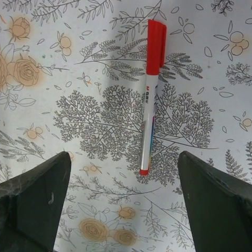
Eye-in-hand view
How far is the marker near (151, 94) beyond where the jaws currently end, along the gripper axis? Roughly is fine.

0.06 m.

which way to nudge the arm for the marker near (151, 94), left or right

The marker near (151, 94)? right.

